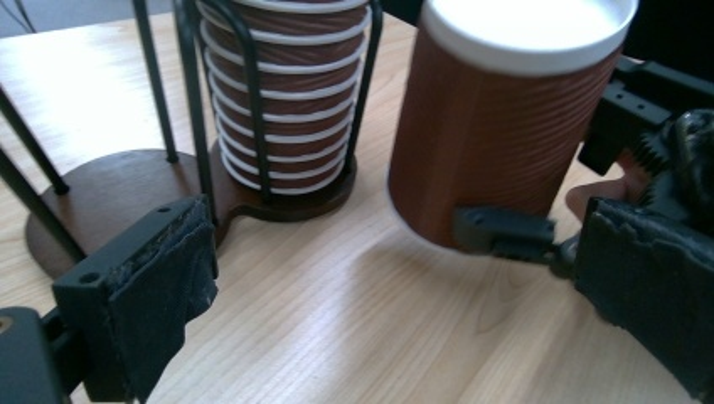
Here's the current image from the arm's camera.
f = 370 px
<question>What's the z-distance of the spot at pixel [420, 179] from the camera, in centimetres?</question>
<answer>16.8 cm</answer>
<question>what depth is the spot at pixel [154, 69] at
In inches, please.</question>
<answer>8.1 in</answer>
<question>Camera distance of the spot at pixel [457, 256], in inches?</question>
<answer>9.7 in</answer>
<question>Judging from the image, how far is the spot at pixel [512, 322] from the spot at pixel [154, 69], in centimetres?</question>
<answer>25.6 cm</answer>
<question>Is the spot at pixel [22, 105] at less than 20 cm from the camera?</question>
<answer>no</answer>
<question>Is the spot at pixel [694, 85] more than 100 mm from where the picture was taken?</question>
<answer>yes</answer>
